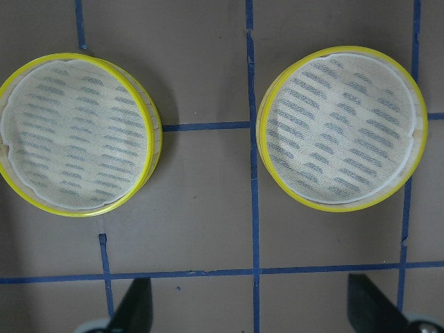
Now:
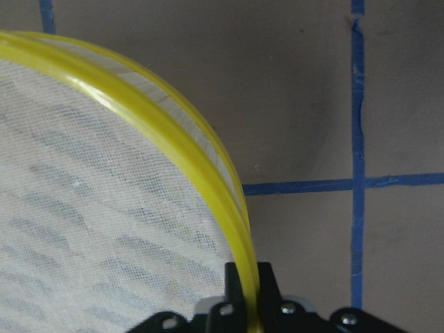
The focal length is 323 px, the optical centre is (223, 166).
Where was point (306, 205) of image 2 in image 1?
[224, 136]
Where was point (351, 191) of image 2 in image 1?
[249, 128]
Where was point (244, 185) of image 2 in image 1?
[189, 124]
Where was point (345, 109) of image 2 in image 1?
[244, 81]
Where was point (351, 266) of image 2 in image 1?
[251, 173]
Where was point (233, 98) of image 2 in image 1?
[183, 73]
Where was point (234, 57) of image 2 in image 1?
[183, 51]
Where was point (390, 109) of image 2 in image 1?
[269, 81]
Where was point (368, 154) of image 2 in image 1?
[258, 106]
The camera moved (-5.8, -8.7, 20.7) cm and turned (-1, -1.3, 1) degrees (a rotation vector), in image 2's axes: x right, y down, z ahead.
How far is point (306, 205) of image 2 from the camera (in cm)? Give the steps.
Same point in image 1: (224, 136)
Lens distortion: small
Without the rotation = (224, 136) rotated by (1, 1.3, -1) degrees = (231, 130)
Parallax in x = 231 − 306 = -75 px
Pixels from centre = 231 − 223 = 8 px
Depth = (focal length × move right − pixels from centre × move ahead) ÷ parallax = (323 × (-5.8) − 8 × 20.7) ÷ (-75) = (-1873.4 − 165.6) ÷ (-75) = -2039 ÷ (-75) = 27.2 cm
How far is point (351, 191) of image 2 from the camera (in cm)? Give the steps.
Same point in image 1: (249, 128)
Lens distortion: small
Without the rotation = (249, 128) rotated by (1, 1.3, -1) degrees = (256, 122)
Parallax in x = 256 − 351 = -95 px
Pixels from centre = 256 − 223 = 33 px
Depth = (focal length × move right − pixels from centre × move ahead) ÷ parallax = (323 × (-5.8) − 33 × 20.7) ÷ (-95) = (-1873.4 − 683.1) ÷ (-95) = -2556.5 ÷ (-95) = 26.9 cm
